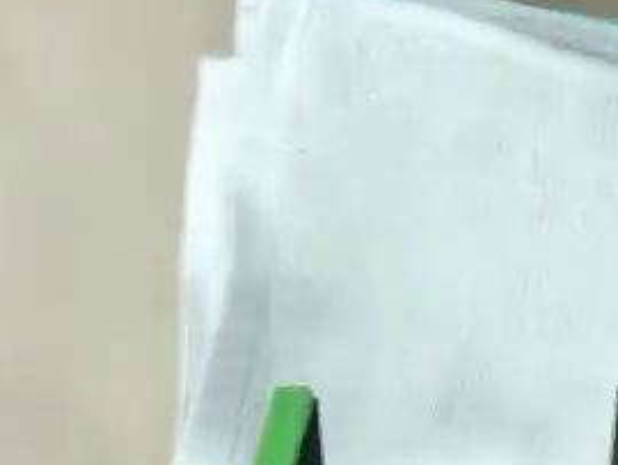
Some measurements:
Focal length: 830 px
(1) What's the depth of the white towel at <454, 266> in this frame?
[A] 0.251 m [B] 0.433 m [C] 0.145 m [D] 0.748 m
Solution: A
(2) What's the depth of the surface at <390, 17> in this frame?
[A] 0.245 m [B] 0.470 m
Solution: A
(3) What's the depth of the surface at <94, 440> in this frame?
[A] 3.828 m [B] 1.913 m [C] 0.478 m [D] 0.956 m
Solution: C
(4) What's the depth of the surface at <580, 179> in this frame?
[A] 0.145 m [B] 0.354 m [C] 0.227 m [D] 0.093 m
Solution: C
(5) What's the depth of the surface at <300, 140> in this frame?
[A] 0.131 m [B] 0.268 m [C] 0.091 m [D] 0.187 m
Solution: B
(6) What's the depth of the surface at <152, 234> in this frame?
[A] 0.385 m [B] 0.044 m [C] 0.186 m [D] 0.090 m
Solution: A
